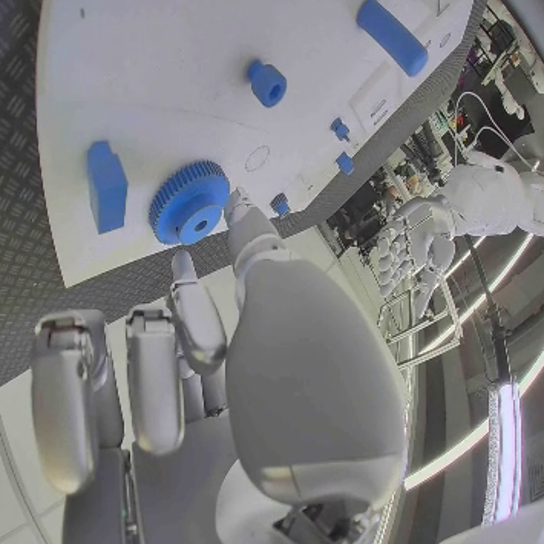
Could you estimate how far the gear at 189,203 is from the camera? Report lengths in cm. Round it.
12 centimetres
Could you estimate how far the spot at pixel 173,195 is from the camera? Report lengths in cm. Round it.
11 centimetres
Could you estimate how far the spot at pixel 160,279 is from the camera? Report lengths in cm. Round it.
23 centimetres
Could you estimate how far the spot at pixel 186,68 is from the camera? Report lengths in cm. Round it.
6 centimetres
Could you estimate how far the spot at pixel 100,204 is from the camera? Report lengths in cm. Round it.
6 centimetres
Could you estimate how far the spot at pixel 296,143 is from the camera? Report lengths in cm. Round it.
18 centimetres
